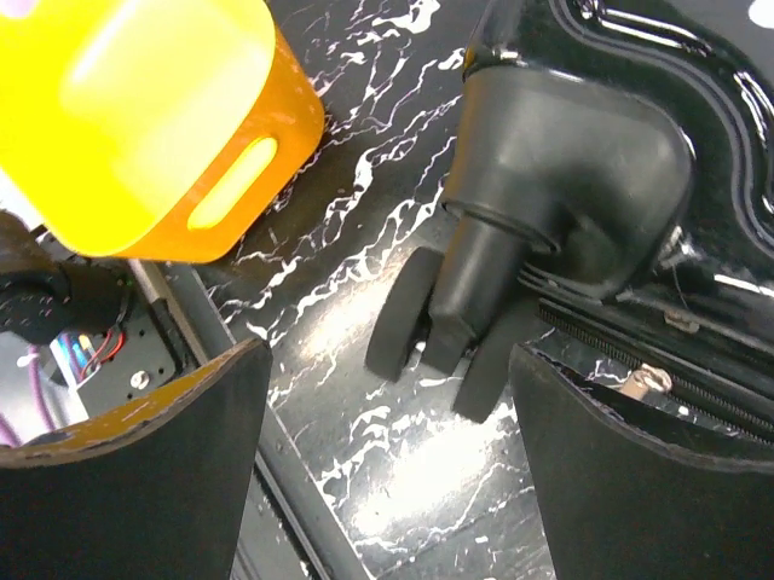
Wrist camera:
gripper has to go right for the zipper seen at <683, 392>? yep
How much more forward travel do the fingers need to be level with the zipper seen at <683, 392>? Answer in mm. ~20 mm
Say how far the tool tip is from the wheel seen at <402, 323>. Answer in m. ~0.018 m
